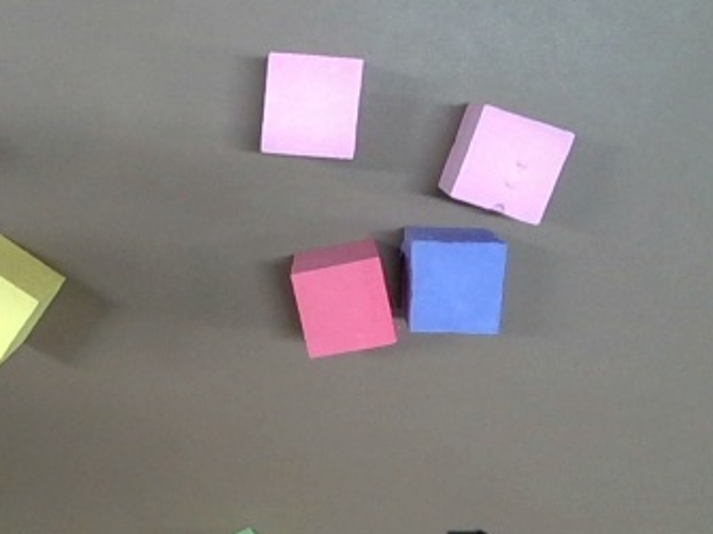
From the camera's point of view, which is nearer: the spot at pixel x=160, y=56 or the spot at pixel x=635, y=484?
The spot at pixel x=160, y=56.
Let me check the distance from the spot at pixel x=160, y=56 to the spot at pixel x=47, y=384.
About 26.2 cm.
Does the spot at pixel x=43, y=232 sit beyond the 26 cm mark from the camera? Write 1 for yes and 0 for no.
1
depth of the spot at pixel x=428, y=98
About 57.3 cm.
Please compute the straight-line distance between the spot at pixel x=428, y=98 and the spot at pixel x=43, y=232.
About 29.3 cm.
Find out if the spot at pixel x=531, y=466 is farther than 100 cm from the camera
Write 1 for yes and 0 for no.
0
Estimate the distance between the camera and the spot at pixel x=47, y=384.
About 61.0 cm.
